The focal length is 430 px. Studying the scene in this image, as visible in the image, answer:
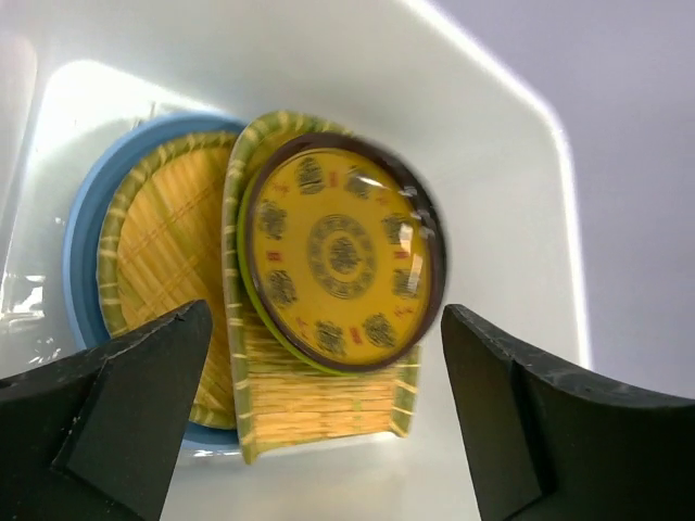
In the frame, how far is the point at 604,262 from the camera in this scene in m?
0.399

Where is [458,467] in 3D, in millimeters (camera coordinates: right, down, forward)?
(117, 198, 414)

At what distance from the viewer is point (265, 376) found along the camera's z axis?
0.233m

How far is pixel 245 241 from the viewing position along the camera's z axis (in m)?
0.230

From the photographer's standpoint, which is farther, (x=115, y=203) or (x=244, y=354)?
(x=244, y=354)

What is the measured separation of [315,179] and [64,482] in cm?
21.6

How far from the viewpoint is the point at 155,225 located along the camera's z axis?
0.728ft

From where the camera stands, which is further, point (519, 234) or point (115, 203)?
point (519, 234)

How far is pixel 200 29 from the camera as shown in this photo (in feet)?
0.774

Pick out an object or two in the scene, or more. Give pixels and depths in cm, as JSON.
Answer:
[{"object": "white rectangular plastic bin", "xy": [494, 141], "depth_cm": 33.2}, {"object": "gold-amber patterned plate", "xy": [345, 255], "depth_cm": 27.3}]

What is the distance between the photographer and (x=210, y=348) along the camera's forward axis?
0.749 ft

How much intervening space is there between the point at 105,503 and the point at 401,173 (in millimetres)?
262

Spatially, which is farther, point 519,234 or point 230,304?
point 519,234

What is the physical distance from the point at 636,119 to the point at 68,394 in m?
0.404

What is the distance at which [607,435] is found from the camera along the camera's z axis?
0.057 m

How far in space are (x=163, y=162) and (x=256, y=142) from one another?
5.4 cm

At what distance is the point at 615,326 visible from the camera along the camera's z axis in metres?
0.423

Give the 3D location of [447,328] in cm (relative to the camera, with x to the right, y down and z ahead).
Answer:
(3.6, 2.1, 14.2)
